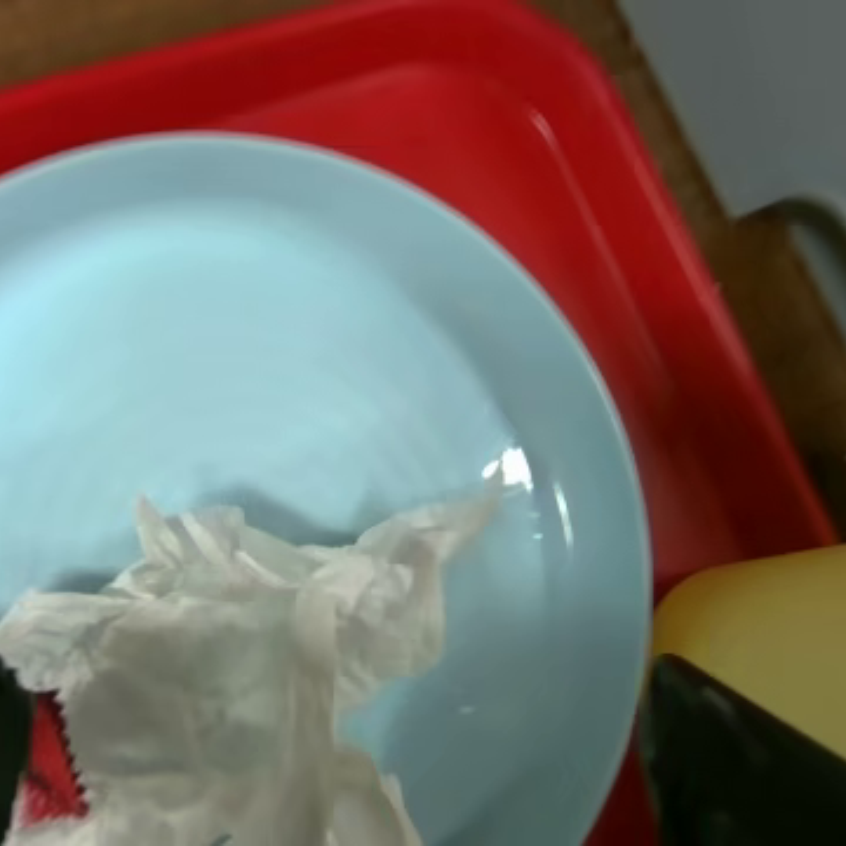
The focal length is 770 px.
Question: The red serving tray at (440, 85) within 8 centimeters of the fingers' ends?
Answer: no

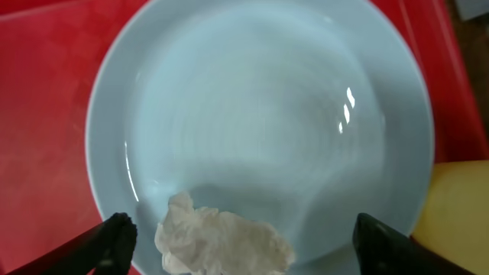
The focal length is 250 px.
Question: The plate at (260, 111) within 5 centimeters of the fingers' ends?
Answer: no

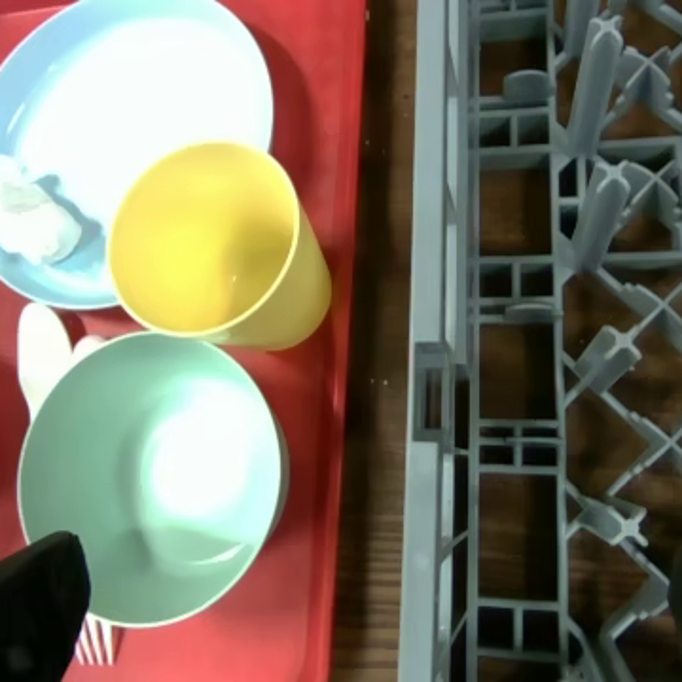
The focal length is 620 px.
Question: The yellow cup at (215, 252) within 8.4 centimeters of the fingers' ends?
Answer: no

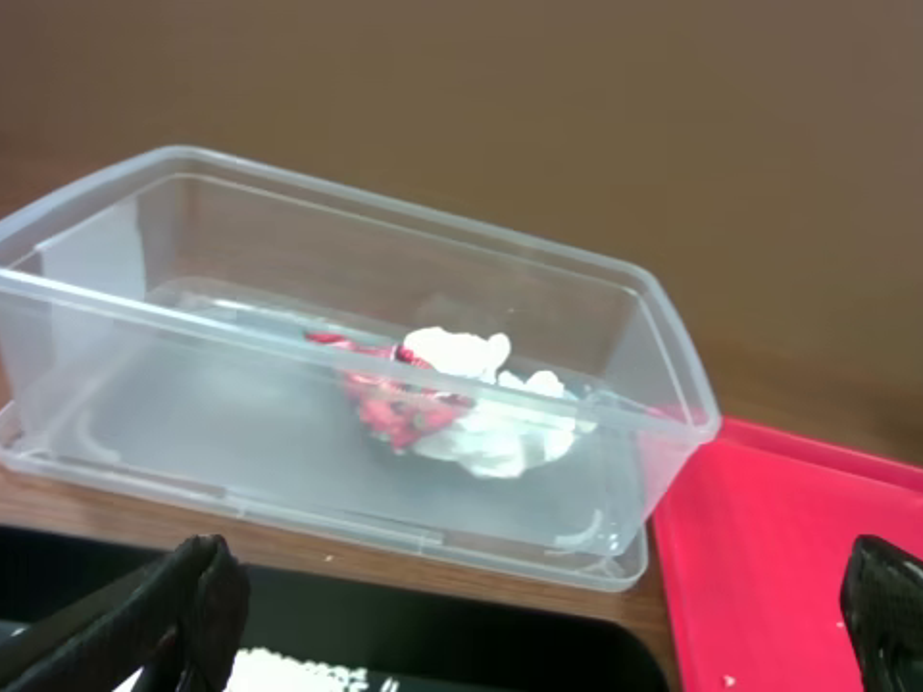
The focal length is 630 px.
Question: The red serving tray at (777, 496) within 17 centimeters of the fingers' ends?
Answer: no

